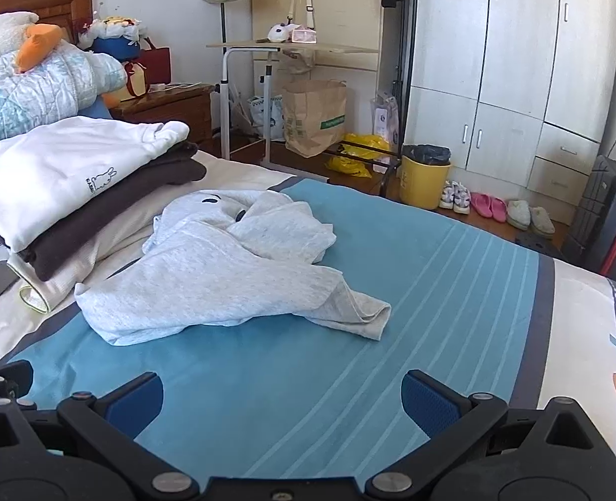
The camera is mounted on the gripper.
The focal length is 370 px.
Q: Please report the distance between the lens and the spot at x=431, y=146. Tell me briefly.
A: Roughly 5.1 ft.
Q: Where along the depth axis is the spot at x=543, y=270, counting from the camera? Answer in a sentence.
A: It's roughly 1.8 ft from the lens.
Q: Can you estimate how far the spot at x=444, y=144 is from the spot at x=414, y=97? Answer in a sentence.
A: I'd say 0.9 ft.
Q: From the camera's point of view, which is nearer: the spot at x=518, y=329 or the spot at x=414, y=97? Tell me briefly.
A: Looks like the spot at x=518, y=329.
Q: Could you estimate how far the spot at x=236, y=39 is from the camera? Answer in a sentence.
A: I'd say 6.1 ft.
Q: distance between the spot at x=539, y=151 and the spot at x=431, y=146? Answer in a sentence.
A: That's roughly 2.0 ft.
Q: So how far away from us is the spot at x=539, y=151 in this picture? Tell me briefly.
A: Around 5.1 ft.
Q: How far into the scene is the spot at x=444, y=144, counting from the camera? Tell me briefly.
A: About 5.7 ft.
